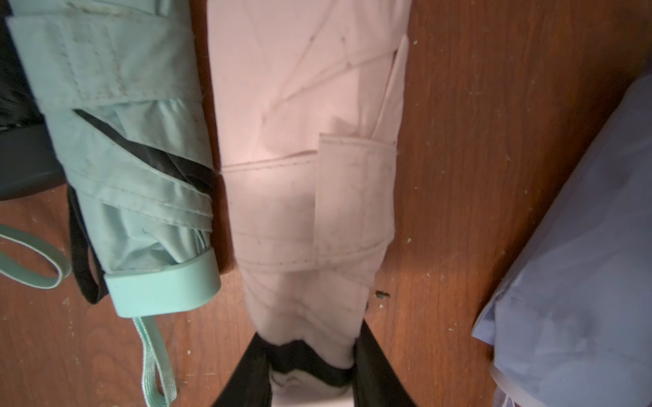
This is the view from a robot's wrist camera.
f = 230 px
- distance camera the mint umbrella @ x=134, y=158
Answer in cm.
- 9.5 cm
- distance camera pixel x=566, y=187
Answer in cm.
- 11.5 cm
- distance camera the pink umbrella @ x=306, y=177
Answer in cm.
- 6.2 cm
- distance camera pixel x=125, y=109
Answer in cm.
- 9.0 cm
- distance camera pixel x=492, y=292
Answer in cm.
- 13.6 cm
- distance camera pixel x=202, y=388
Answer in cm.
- 15.2 cm
